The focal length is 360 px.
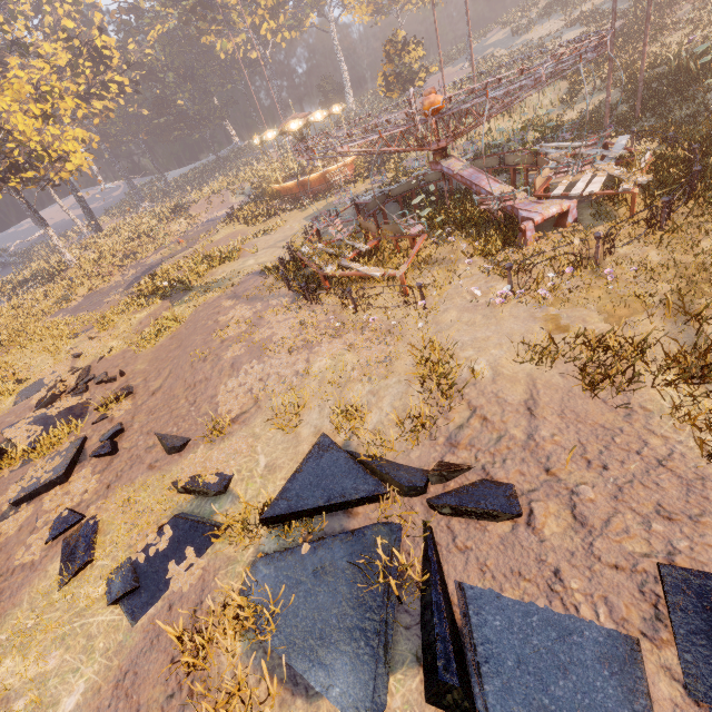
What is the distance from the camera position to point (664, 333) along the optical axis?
597cm

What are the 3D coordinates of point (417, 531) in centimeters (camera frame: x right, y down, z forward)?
(85, 241, 489)

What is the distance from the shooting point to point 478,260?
33.1ft

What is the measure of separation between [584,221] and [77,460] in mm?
14867

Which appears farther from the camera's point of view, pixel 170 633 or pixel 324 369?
pixel 324 369

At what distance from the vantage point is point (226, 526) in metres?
5.78

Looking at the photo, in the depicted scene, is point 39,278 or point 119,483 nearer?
point 119,483

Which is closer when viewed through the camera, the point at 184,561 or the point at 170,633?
the point at 170,633

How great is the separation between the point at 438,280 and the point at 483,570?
7.31 meters

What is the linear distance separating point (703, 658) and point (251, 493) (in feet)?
19.3

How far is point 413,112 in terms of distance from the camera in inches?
351

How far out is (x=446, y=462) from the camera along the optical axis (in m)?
5.62

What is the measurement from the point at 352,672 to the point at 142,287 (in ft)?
72.1

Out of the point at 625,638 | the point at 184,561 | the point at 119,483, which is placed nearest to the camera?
the point at 625,638

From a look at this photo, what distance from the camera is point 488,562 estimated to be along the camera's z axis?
4324 millimetres

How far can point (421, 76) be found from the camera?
35.0 metres

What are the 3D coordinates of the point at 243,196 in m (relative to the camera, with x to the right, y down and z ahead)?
(-13.72, -19.39, 43.25)

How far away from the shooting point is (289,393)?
8.10m

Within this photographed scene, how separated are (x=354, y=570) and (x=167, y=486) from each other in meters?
4.60

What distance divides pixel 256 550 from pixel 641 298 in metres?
8.07

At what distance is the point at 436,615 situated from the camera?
12.8 ft

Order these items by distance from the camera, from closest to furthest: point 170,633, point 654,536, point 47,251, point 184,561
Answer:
1. point 654,536
2. point 170,633
3. point 184,561
4. point 47,251

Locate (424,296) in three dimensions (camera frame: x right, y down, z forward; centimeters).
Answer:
(180, -157, 937)
